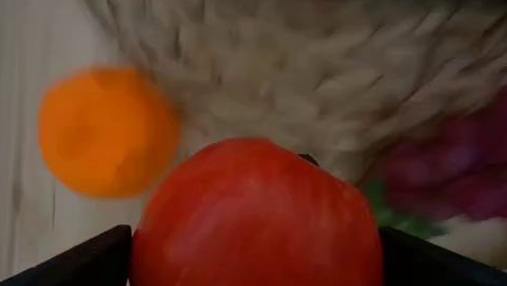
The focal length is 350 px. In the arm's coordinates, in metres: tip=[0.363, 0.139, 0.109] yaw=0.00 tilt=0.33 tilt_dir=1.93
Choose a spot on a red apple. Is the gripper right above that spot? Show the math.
Red apple: pixel (257, 255)
Going straight down, the gripper lands at: (259, 244)
Error right in the image ≈ 0.000 m
Error up in the image ≈ 0.004 m
Image right, in the arm's axes = (cos(yaw), sin(yaw)) = (cos(0.00), sin(0.00)) = (1.000, 0.000)
Image up, in the arm's axes = (-sin(yaw), cos(yaw)) = (0.000, 1.000)
Move = error right × image right + error up × image up = 0.000 × (1.000, 0.000) + 0.004 × (0.000, 1.000) = (0.000, 0.004) m
New position = tip + move = (0.363, 0.139) + (0.000, 0.004) = (0.363, 0.143) m
Length of the move = √(0.000² + 0.004²) = 0.004 m
Lined up (within 0.02 m)? 0.004 < 0.02, so yes
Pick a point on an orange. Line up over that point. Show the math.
Orange: pixel (107, 132)
Going straight down, the gripper lands at: (259, 244)
Error right in the image ≈ -0.074 m
Error up in the image ≈ 0.042 m
Image right, in the arm's axes = (cos(yaw), sin(yaw)) = (cos(0.00), sin(0.00)) = (1.000, 0.000)
Image up, in the arm's axes = (-sin(yaw), cos(yaw)) = (0.000, 1.000)
Move = error right × image right + error up × image up = -0.074 × (1.000, 0.000) + 0.042 × (0.000, 1.000) = (-0.074, 0.042) m
New position = tip + move = (0.363, 0.139) + (-0.074, 0.042) = (0.289, 0.181) m
Length of the move = √((-0.074)² + 0.042²) = 0.085 m
Lined up before the move (within 0.02 m)? 0.085 ≥ 0.02, so no
